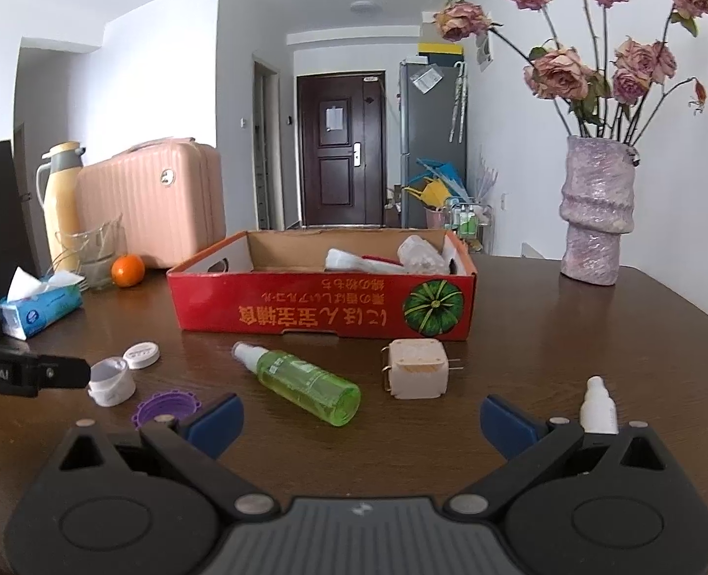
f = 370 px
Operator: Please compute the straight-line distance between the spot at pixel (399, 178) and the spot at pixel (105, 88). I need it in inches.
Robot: 145.1 in
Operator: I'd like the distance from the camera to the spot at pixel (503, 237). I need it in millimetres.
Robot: 1815 mm
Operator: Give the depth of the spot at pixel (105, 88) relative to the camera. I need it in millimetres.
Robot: 2479 mm
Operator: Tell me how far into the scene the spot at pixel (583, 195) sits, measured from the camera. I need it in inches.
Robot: 19.0 in
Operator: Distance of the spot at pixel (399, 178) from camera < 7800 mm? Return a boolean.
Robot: true
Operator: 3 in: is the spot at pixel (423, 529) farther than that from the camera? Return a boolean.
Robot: false
